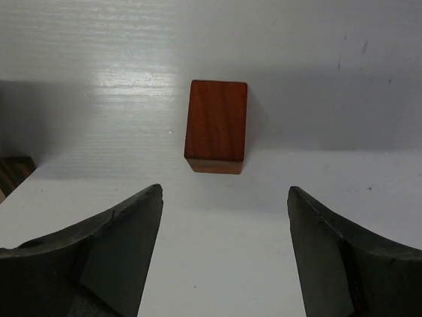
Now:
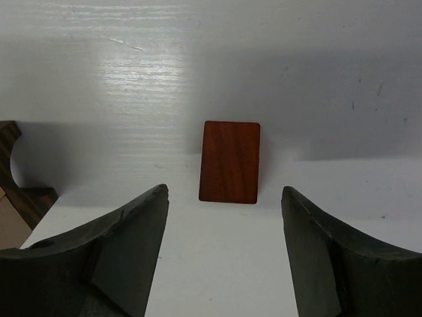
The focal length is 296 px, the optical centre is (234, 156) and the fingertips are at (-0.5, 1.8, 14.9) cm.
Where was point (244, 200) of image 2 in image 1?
[231, 158]
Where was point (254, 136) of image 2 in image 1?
[241, 95]
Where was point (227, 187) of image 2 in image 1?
[213, 144]
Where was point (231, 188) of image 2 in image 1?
[217, 145]
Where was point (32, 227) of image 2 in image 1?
[6, 194]
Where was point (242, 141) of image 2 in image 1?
[229, 100]
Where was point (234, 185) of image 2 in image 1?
[220, 142]
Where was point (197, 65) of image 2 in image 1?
[185, 19]
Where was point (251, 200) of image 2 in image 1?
[238, 156]
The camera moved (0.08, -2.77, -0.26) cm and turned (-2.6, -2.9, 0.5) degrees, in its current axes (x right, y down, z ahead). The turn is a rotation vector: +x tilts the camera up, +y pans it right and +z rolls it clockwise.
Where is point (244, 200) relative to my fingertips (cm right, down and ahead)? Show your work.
Same point in image 1: (231, 158)
Lens distortion: small
Corrected for the turn = (231, 158) rotated by (2.6, 2.9, -0.5) degrees = (246, 145)
Disparity in y = 145 - 200 = -55 px
Pixels from centre = 145 - 156 = -11 px
Depth = (focal length · move down - pixels from centre · move ahead) / disparity = (296 · (-2.77) - (-11) · (-0.26)) / (-55) = (-819.92 - 2.86) / (-55) = -822.78 / (-55) = 15.0 cm
Right of the camera = (x - centre x) · depth / focal length = (244 - 234) · 15.0 / 296 = 0.5 cm
Down from the camera = (y - centre y) · depth / focal length = (200 - 156) · 15.0 / 296 = 2.2 cm
From the fingertips = (right, down, depth) - fingertips = (0.5, 2.2, 15.0) - (-0.5, 1.8, 14.9) = (1.0, 0.4, 0.1) cm
Between the fingers? yes
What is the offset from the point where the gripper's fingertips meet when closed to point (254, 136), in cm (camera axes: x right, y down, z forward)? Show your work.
Same point in image 1: (241, 95)
Lens distortion: small
Corrected for the turn = (241, 95) rotated by (2.6, 2.9, -0.5) degrees = (256, 81)
Disparity in y = 81 - 136 = -55 px
Pixels from centre = 81 - 156 = -75 px
Depth = (focal length · move down - pixels from centre · move ahead) / disparity = (296 · (-2.77) - (-75) · (-0.26)) / (-55) = (-819.92 - 19.5) / (-55) = -839.42 / (-55) = 15.3 cm
Right of the camera = (x - centre x) · depth / focal length = (254 - 234) · 15.3 / 296 = 1.0 cm
Down from the camera = (y - centre y) · depth / focal length = (136 - 156) · 15.3 / 296 = -1.0 cm
From the fingertips = (right, down, depth) - fingertips = (1.0, -1.0, 15.3) - (-0.5, 1.8, 14.9) = (1.5, -2.8, 0.4) cm
Between the fingers? no
